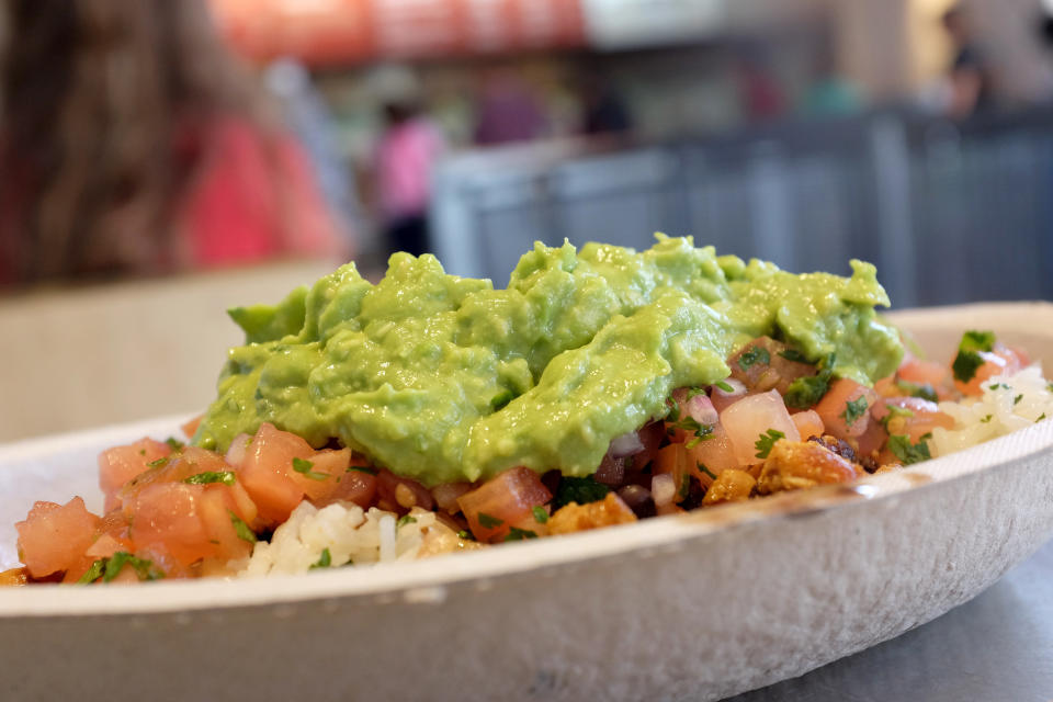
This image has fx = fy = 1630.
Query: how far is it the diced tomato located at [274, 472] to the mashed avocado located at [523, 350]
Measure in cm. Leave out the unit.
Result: 4.2
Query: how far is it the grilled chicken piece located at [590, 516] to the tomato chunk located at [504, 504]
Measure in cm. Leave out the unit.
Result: 1.4
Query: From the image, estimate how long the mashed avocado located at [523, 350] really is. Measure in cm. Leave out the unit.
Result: 10.4
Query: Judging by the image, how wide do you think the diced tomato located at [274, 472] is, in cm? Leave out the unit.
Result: 1.5
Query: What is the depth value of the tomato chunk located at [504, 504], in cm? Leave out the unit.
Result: 23.2
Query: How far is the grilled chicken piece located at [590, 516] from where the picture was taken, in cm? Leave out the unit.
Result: 22.5
